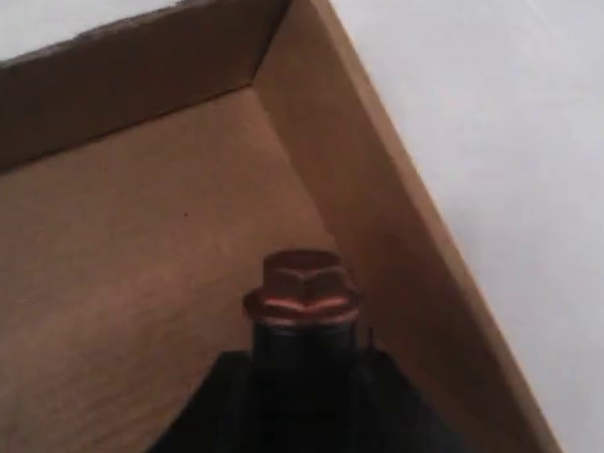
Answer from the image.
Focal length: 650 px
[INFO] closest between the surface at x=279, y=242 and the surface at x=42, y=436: surface at x=42, y=436
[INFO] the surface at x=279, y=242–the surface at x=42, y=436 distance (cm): 8.9
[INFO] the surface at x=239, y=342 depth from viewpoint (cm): 20.1
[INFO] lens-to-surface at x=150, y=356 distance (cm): 19.3
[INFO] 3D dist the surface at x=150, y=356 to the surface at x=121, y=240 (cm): 3.6
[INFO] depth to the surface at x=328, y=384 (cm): 10.4
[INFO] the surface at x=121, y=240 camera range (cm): 19.8
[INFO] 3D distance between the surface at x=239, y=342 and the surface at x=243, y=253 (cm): 2.8
